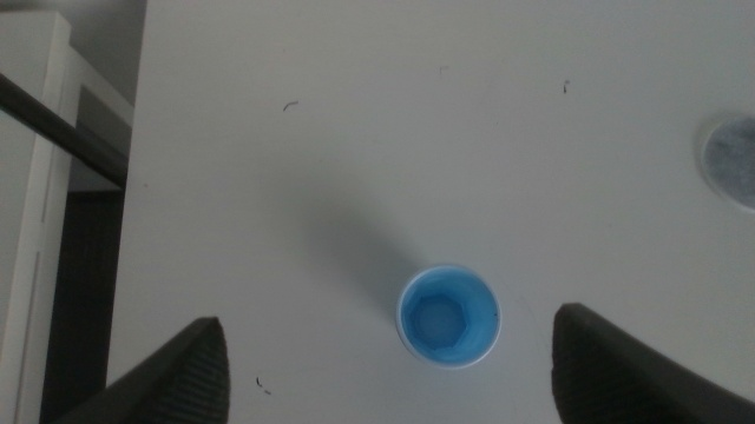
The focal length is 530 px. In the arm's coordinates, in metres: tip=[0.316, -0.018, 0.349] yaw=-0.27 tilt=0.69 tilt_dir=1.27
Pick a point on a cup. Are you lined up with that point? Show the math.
Cup: pixel (448, 317)
Going straight down, the gripper lands at: (377, 380)
Offset right in the picture ≈ 0.058 m
Offset up in the picture ≈ 0.047 m
Picture right, in the arm's axes = (cos(yaw), sin(yaw)) = (cos(-0.27), sin(-0.27)) = (0.964, -0.267)
Picture up, in the arm's axes = (-sin(yaw), cos(yaw)) = (0.267, 0.964)
Move = offset right × picture right + offset up × picture up = 0.058 × (0.964, -0.267) + 0.047 × (0.267, 0.964) = (0.068, 0.030) m
Goal = tip + move = (0.316, -0.018) + (0.068, 0.030) = (0.384, 0.012) m
Distance to move = √(0.068² + 0.030²) = 0.074 m
Lined up (within 0.02 m)? 0.074 ≥ 0.02, so no
